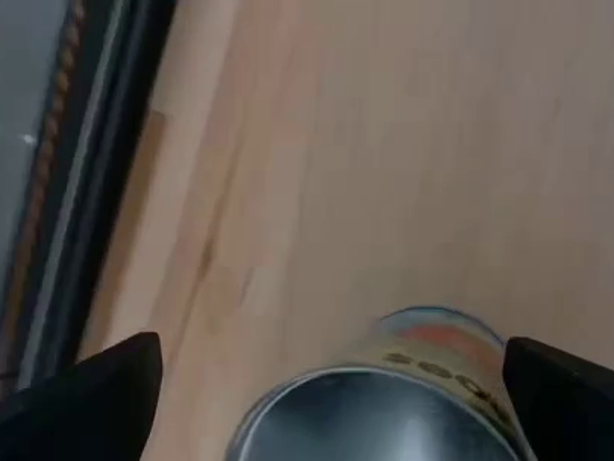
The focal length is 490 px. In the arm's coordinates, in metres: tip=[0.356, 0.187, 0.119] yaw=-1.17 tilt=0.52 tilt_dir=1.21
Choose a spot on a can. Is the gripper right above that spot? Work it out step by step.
Can: at (385, 454)
Going straight down, the gripper lands at: (347, 362)
Error right in the image ≈ 0.007 m
Error up in the image ≈ -0.022 m
Image right, in the arm's axes = (cos(yaw), sin(yaw)) = (cos(-1.17), sin(-1.17)) = (0.390, -0.921)
Image up, in the arm's axes = (-sin(yaw), cos(yaw)) = (0.921, 0.390)
Move = error right × image right + error up × image up = 0.007 × (0.390, -0.921) + (-0.022) × (0.921, 0.390) = (-0.018, -0.015) m
Target = tip + move = (0.356, 0.187) + (-0.018, -0.015) = (0.338, 0.172) m
Length of the move = √((-0.018)² + (-0.015)²) = 0.023 m
Lined up (within 0.02 m)? 0.023 ≥ 0.02, so no
